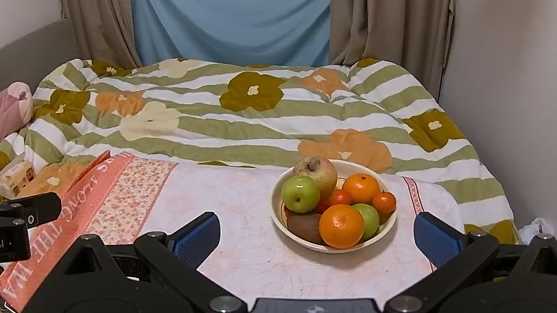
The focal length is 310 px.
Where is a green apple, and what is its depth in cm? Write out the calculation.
Location: (301, 194)
Opposite edges: (290, 178), (310, 210)
Apparent size = √((310 − 290)² + (210 − 178)²) = 38 px
Real size ≈ 5.4 cm
Distance from the camera = focal length × real size / apparent size = 310 × 5.4 / 38 = 44.1 cm
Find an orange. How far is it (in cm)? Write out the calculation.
Location: (340, 222)
Opposite edges: (319, 226), (364, 226)
Apparent size = 364 − 319 = 45 px
Real size ≈ 5.9 cm
Distance from the camera = focal length × real size / apparent size = 310 × 5.9 / 45 = 40.6 cm
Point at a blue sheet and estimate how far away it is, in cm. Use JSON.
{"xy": [247, 9], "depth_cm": 152.5}
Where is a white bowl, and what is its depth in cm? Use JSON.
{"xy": [276, 215], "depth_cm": 44.6}
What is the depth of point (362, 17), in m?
1.291
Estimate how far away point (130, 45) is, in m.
1.444
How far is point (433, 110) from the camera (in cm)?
112.4
